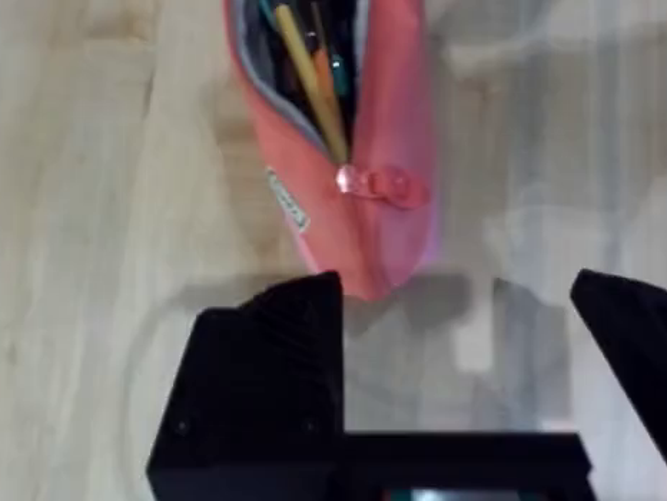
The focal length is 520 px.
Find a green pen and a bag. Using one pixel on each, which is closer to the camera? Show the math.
Green pen: pixel (341, 72), depth ≈ 29.4 cm
Bag: pixel (374, 145), depth ≈ 23.0 cm
Comparison: 23.0 < 29.4
Closer: bag
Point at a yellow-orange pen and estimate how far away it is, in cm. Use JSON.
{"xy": [312, 75], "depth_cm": 28.1}
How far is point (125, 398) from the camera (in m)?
0.30
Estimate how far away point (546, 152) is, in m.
0.33
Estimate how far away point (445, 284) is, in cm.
31.3
